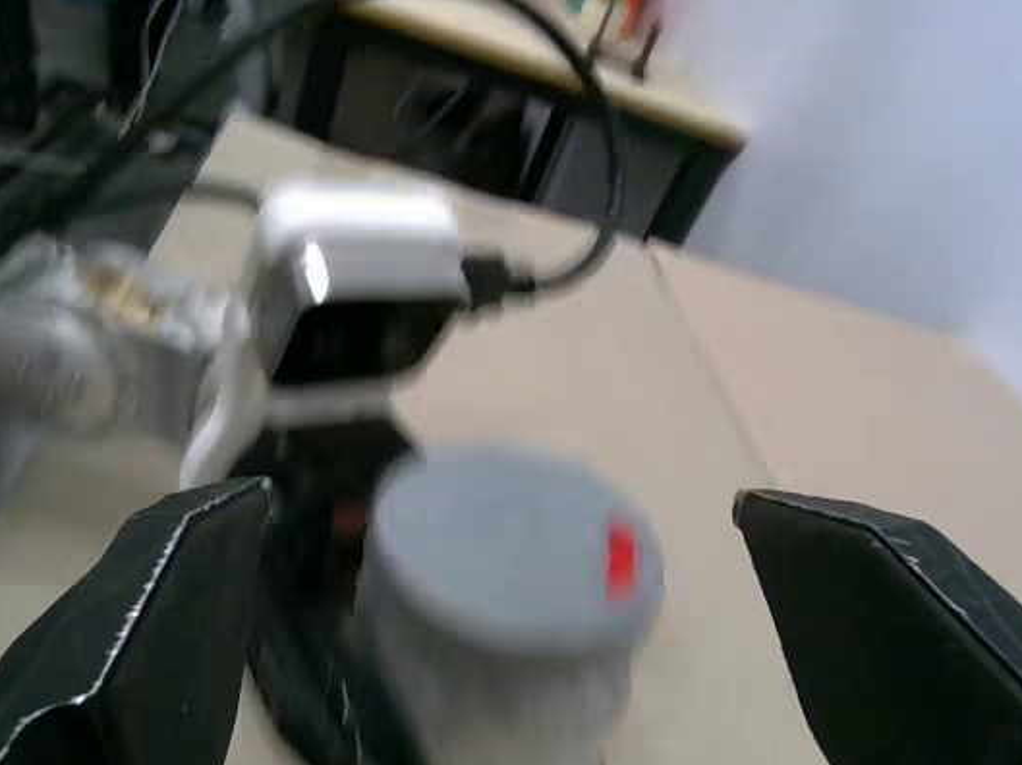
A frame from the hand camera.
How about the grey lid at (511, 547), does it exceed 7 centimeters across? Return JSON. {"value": false}
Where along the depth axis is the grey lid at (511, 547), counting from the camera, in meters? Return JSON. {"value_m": 0.119}
